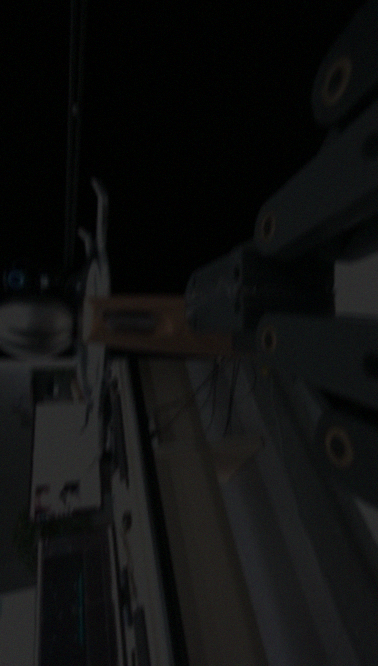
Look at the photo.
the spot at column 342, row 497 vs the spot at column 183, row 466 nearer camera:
The spot at column 342, row 497.
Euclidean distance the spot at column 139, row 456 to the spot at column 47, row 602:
0.85 m.
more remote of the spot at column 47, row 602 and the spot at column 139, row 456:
The spot at column 47, row 602.
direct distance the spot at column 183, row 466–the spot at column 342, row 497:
0.68 m.
